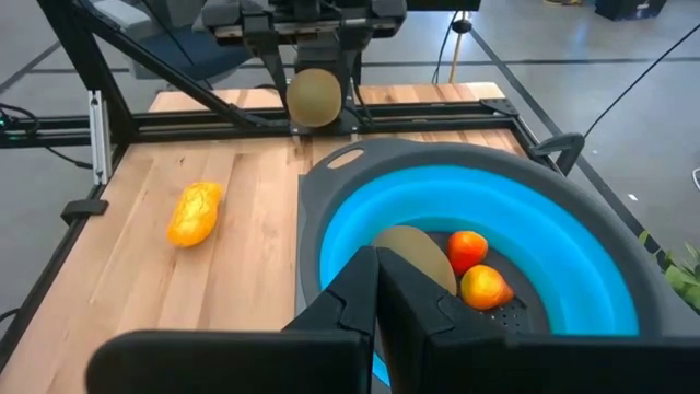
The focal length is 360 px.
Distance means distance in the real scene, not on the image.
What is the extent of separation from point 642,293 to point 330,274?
0.17 metres

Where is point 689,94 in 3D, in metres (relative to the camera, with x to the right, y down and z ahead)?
(2.415, -0.731, 2.471)

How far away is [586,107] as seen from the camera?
234.8cm

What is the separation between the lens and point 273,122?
0.66 meters

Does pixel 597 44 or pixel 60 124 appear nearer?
pixel 60 124

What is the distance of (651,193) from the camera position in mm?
1792

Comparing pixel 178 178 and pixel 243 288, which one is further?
pixel 178 178

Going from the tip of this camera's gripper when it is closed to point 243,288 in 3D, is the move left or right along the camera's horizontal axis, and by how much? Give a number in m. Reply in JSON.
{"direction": "left", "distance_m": 0.140}

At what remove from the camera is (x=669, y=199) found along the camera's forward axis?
176.1 cm

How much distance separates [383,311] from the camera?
0.290 ft

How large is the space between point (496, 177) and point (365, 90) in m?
0.56

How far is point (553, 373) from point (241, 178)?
0.58 metres

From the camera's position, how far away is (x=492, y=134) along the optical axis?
26.71 inches

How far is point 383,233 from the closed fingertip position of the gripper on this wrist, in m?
0.15

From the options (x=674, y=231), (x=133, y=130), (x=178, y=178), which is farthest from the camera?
(x=674, y=231)

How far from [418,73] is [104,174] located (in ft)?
8.05

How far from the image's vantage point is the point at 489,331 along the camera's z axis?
0.06m

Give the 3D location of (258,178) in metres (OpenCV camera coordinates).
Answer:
(-0.145, -0.032, 0.582)

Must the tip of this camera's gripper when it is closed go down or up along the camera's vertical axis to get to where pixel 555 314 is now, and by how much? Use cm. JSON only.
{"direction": "down", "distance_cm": 6.1}

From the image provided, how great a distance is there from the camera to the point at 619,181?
72.88 inches

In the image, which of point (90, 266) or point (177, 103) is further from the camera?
point (177, 103)

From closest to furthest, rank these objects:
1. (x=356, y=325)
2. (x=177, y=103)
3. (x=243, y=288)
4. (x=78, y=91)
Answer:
(x=356, y=325)
(x=243, y=288)
(x=177, y=103)
(x=78, y=91)

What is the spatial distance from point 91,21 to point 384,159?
0.51m

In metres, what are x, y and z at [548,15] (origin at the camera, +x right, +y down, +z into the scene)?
(2.033, -1.840, 3.529)

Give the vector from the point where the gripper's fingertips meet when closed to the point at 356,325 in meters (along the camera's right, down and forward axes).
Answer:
(-0.009, 0.003, -0.049)

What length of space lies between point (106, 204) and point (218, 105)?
23.4cm

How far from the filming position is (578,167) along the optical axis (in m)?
1.93
